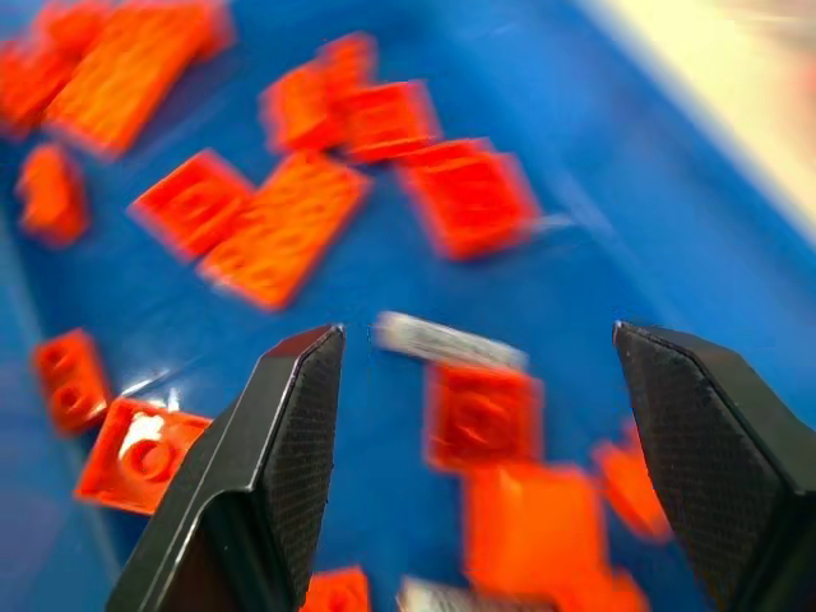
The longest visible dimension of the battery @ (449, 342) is 0.053 m.
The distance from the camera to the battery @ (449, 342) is 0.168 m.
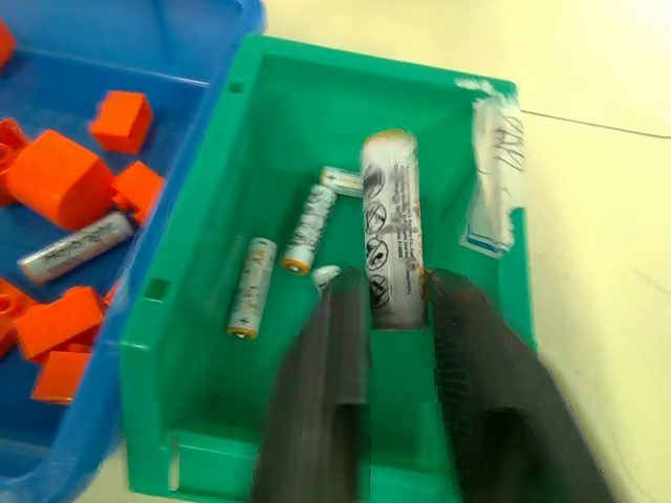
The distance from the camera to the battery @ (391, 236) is 0.105 m.
